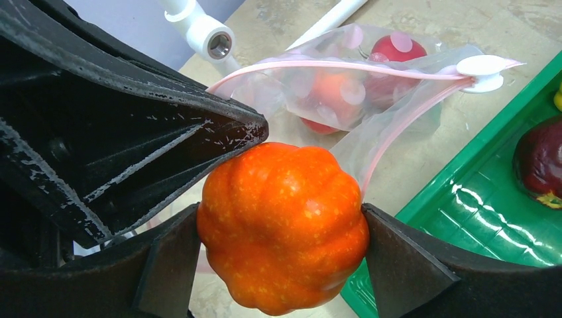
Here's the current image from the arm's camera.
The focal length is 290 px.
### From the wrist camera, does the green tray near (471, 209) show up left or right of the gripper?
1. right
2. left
1

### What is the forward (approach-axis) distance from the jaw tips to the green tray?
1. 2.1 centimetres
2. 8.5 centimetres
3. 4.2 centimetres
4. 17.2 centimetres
2

